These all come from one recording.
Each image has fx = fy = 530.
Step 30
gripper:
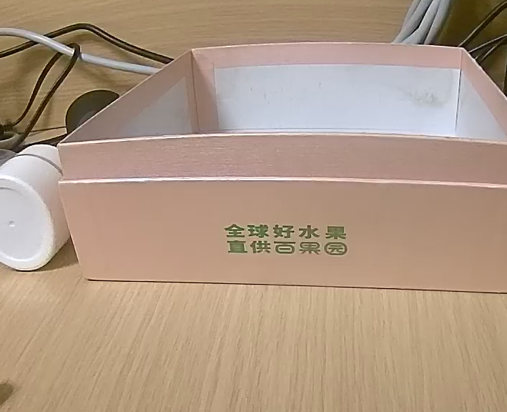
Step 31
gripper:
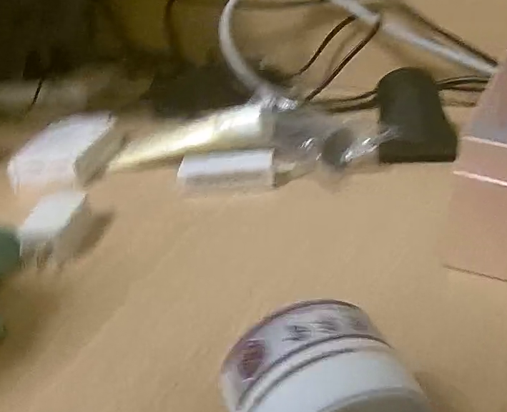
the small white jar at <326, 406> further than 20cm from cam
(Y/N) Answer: N
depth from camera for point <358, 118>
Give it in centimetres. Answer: 42.0cm
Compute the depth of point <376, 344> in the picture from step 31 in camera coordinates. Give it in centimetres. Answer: 12.8cm
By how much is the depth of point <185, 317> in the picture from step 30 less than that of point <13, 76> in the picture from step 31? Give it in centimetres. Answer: 39.7cm
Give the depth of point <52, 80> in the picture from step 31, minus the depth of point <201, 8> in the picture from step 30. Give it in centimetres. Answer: 15.3cm
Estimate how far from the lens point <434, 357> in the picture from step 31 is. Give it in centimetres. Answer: 19.7cm
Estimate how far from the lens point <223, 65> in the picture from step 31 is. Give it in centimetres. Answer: 46.5cm
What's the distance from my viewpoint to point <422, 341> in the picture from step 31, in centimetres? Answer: 20.6cm
